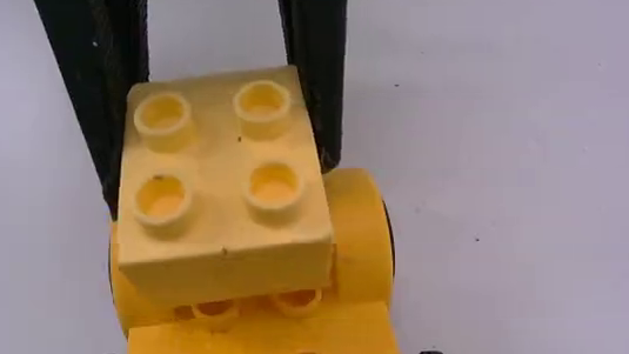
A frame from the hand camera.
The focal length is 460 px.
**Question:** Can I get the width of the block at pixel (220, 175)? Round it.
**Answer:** That'd be about 3cm.

